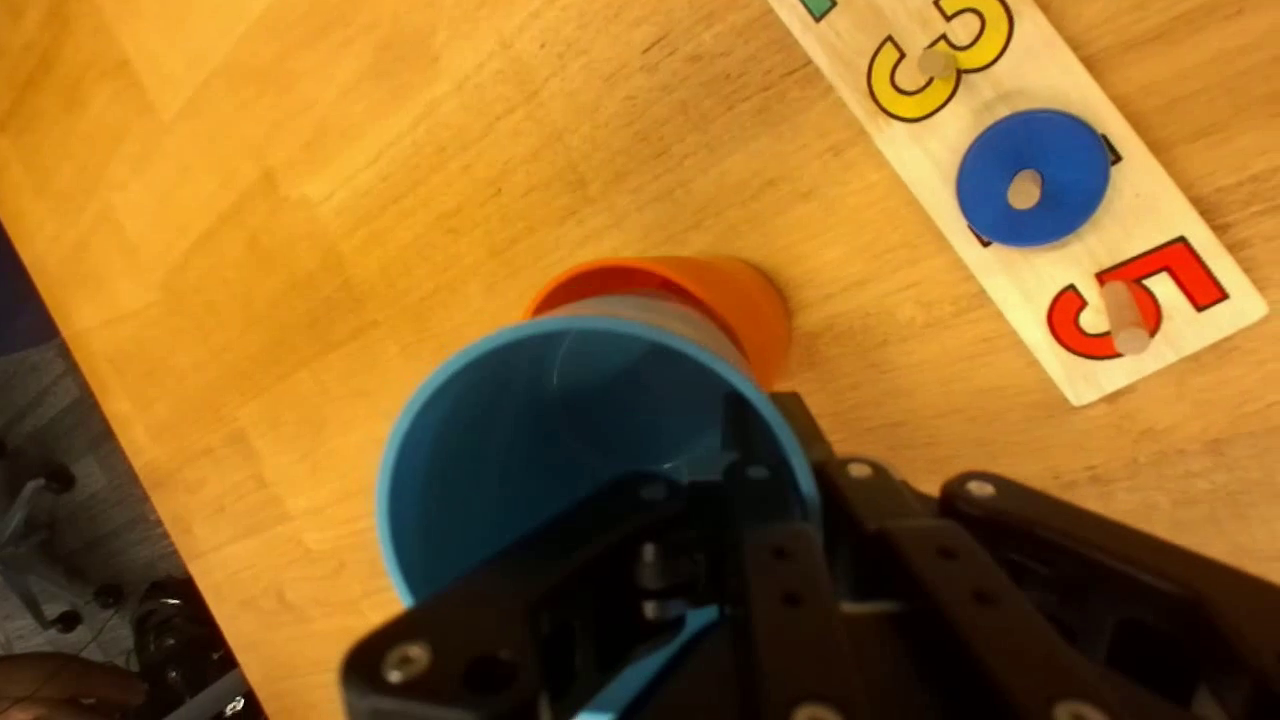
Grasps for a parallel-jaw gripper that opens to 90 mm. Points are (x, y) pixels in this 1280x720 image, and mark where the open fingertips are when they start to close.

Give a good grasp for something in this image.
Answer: [[919, 183], [1156, 171]]

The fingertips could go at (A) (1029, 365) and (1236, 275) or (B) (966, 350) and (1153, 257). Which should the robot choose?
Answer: A

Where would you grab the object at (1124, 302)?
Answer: [[1063, 337], [1187, 301]]

